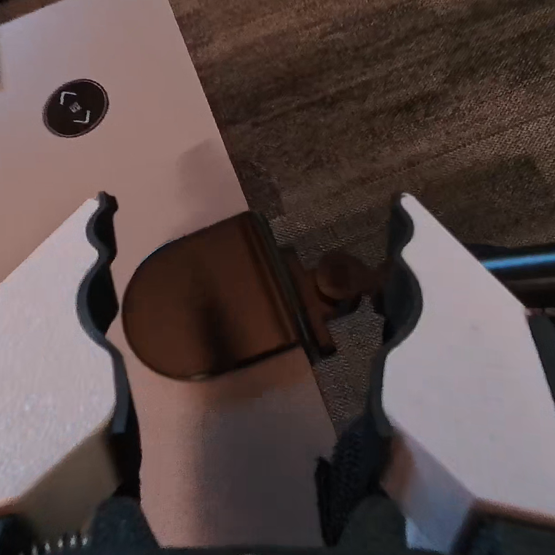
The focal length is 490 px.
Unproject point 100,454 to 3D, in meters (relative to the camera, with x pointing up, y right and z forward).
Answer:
(-0.024, -0.025, 0.070)

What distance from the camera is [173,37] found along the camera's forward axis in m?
0.247

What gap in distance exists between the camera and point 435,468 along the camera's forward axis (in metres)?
0.067

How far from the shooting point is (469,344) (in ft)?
0.281

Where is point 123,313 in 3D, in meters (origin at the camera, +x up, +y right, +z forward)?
(-0.013, -0.064, 0.202)

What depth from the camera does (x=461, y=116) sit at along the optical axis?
1.054 metres

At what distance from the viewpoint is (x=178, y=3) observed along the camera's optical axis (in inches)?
48.36

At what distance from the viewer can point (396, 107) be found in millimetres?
1076

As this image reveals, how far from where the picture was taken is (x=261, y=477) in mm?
185

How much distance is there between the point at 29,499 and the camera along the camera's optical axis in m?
0.061

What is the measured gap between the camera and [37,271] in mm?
97
